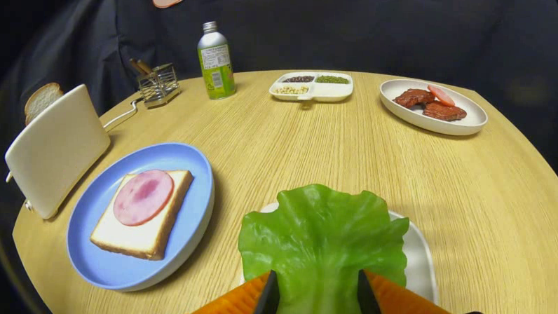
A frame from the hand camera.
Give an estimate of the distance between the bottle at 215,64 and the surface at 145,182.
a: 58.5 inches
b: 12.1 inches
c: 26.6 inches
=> b
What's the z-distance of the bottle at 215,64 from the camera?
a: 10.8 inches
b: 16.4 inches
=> b
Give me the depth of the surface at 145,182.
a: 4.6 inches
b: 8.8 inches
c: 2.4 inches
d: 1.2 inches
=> b
